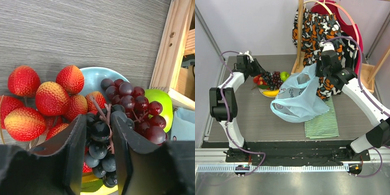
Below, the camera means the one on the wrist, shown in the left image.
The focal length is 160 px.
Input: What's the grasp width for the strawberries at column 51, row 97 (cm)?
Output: Approx. 3.6 centimetres
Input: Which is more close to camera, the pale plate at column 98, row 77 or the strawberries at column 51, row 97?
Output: The strawberries
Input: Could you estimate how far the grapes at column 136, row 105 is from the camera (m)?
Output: Approx. 0.208 metres
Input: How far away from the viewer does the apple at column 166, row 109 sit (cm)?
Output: Approx. 23.5 centimetres
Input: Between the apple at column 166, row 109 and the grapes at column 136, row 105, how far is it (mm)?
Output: Approx. 58 millimetres
